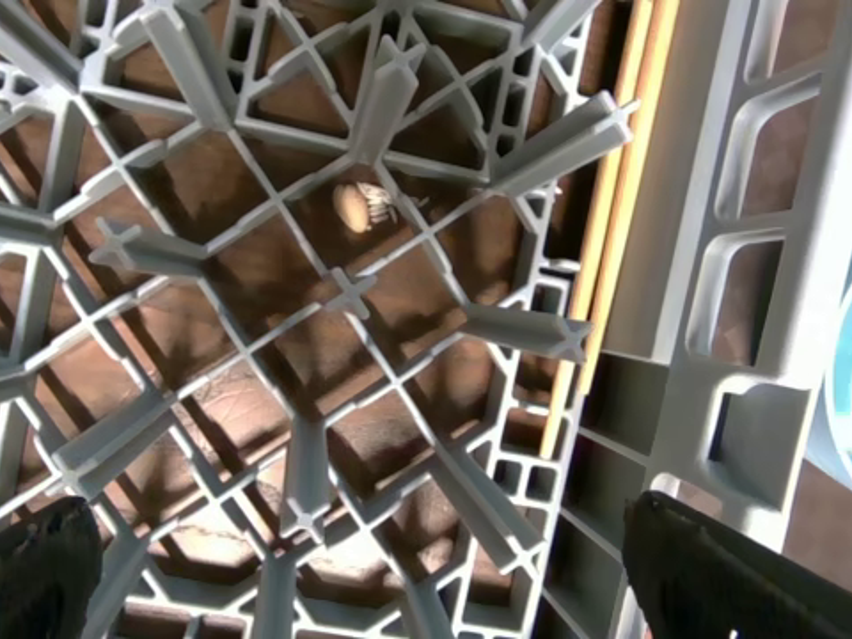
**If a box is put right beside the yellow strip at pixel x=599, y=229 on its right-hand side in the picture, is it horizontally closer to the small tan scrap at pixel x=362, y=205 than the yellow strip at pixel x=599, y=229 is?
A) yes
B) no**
B)

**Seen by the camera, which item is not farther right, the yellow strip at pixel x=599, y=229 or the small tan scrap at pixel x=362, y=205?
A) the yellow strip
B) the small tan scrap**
B)

